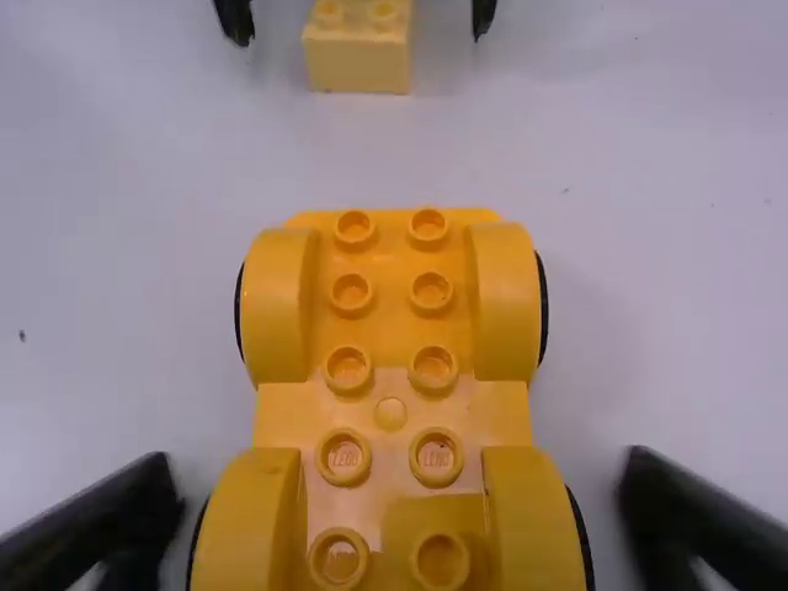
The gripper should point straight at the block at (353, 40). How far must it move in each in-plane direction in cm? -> Left 1.3 cm; up 8.0 cm
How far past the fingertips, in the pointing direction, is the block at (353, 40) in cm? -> 9.2 cm
